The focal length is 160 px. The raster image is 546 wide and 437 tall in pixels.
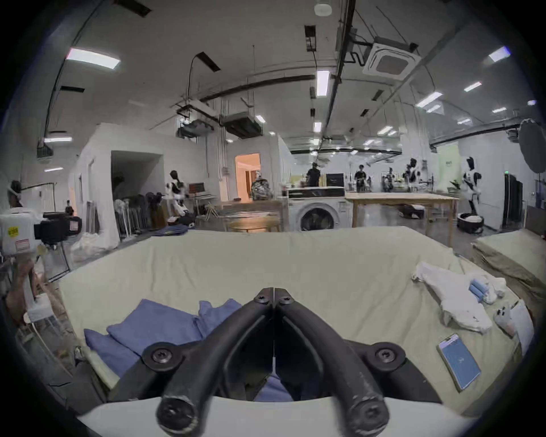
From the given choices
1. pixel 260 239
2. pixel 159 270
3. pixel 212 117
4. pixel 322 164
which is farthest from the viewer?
pixel 322 164

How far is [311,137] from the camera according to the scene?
729.5cm

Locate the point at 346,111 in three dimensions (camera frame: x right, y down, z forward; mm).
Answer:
(3665, -5367, 6407)

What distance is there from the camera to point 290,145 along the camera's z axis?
302.98 inches

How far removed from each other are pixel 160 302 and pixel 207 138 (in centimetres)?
696.9

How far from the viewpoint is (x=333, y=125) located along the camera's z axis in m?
6.96

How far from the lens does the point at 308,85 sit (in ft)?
16.84

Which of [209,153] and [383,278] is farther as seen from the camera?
[209,153]

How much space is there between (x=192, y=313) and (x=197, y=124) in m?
6.11

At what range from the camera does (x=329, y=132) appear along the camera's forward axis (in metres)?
7.12

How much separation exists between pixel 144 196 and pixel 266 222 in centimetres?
447.9

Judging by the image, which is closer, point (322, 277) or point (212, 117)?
point (322, 277)

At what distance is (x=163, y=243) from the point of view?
36.42 inches

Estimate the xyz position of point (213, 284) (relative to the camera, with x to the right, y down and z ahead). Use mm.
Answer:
(-213, 232, 520)

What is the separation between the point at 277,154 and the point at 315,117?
2993 mm

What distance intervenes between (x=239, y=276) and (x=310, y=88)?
769.7 cm

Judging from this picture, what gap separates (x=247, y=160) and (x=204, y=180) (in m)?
1.99

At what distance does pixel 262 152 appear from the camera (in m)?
6.32

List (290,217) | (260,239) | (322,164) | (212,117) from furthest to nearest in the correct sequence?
(322,164)
(212,117)
(290,217)
(260,239)

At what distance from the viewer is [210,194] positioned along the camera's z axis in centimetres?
614.2

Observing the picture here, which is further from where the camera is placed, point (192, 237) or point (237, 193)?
point (237, 193)

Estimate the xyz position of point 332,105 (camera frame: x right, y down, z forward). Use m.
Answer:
(2.006, -3.811, 4.379)

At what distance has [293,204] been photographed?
159.6 cm
